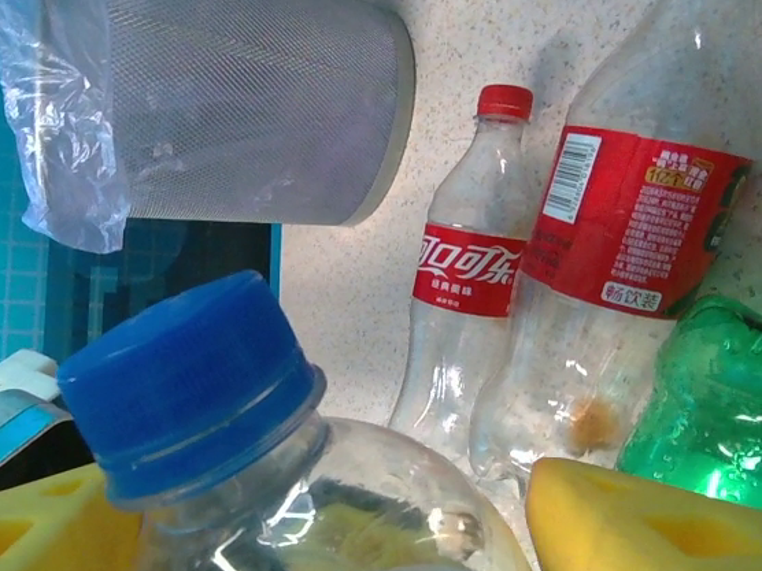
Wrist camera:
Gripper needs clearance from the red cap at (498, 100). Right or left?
Left

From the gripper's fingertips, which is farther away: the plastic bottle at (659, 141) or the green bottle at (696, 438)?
The plastic bottle

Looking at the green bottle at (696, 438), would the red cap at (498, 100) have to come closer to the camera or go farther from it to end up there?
Closer

